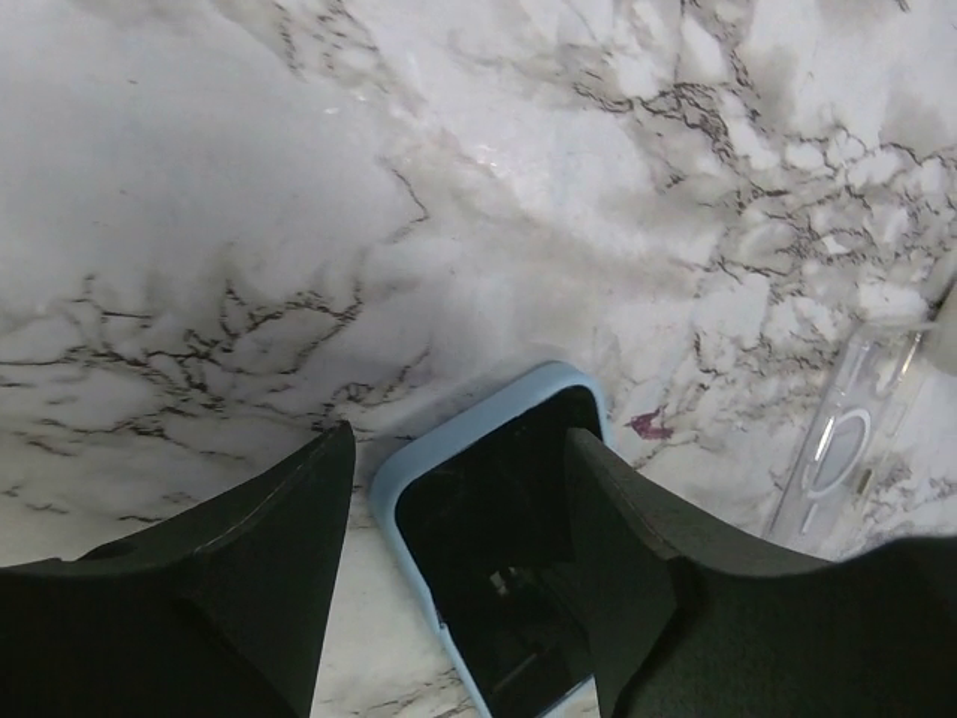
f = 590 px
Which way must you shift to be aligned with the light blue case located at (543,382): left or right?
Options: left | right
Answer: right
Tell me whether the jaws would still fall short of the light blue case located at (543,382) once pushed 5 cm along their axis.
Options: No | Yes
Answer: No
